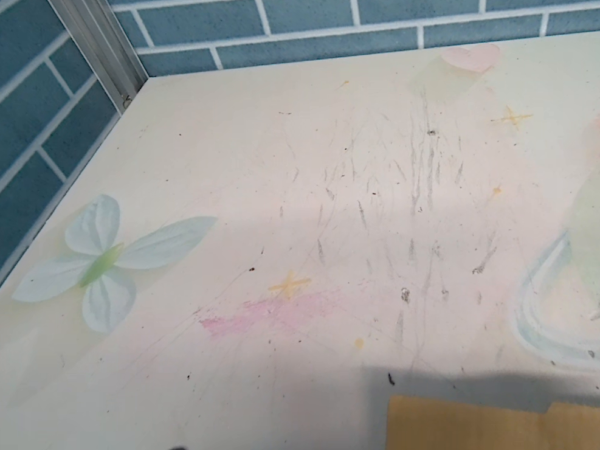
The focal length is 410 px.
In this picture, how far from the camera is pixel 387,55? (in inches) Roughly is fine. Depth: 15 in.
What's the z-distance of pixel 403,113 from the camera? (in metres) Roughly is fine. Estimated at 0.32 m.
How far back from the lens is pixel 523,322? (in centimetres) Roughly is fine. It's roughly 18 cm from the lens.
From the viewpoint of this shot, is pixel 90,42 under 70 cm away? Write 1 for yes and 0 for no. 1
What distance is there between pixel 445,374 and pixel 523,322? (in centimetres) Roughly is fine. About 5 cm, straight-line.
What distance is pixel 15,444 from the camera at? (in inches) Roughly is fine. It's roughly 9 in from the lens.
